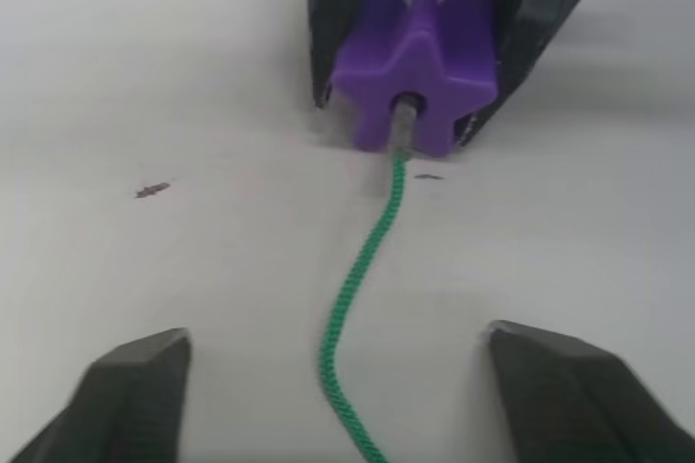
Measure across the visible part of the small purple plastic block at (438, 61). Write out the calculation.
Actual size ≈ 3.2 cm
Edge pixels: (337, 61), (495, 61)
Size in pixels = 495 - 337 = 158 px
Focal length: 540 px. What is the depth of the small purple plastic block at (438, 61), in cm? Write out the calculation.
Distance from the camera = focal length × actual size / size in pixels = 540 × 3.2 / 158 = 10.9 cm
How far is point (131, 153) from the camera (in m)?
0.134
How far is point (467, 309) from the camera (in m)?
0.111
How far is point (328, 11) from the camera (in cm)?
10.9
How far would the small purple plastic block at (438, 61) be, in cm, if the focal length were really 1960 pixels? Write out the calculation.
Distance from the camera = focal length × actual size / size in pixels = 1960 × 3.2 / 158 = 39.7 cm
